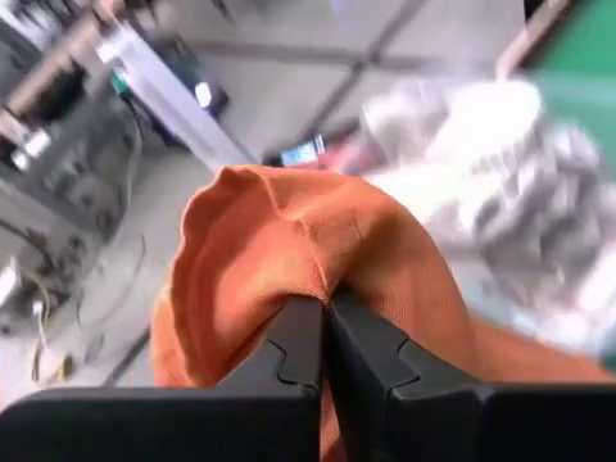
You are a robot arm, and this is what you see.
Between point column 103, row 184 and point column 440, row 172, the more distant from the lens is point column 103, row 184.
Compared with point column 544, row 262, point column 94, row 130 is farther from the lens by 237 centimeters.
The nearer to the camera, of point column 76, row 358 and point column 154, row 91, is point column 154, row 91.
